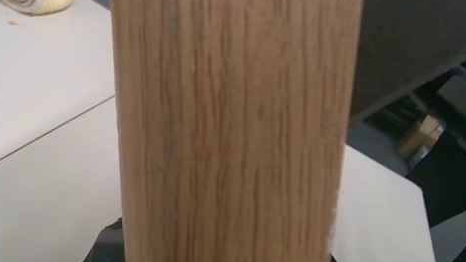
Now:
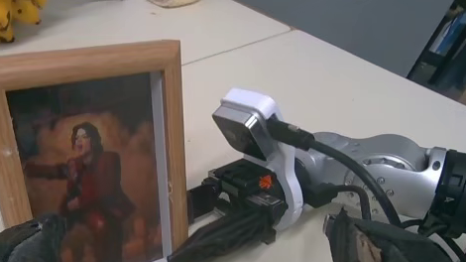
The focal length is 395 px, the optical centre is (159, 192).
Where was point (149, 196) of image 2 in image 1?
out of view
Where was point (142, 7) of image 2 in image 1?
out of view
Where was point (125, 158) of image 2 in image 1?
out of view
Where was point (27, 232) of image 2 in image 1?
on the gripper
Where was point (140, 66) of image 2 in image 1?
out of view
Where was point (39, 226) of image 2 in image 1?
on the gripper
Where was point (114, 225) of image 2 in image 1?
out of view
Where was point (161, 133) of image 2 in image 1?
out of view
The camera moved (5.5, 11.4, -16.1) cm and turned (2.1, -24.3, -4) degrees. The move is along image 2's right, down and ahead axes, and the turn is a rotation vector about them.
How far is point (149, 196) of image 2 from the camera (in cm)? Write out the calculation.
Match in image 1: out of view, so can't triangulate
Depth ≈ 24.9 cm
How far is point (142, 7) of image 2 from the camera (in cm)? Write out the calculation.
Match in image 1: out of view, so can't triangulate
Depth ≈ 66.9 cm
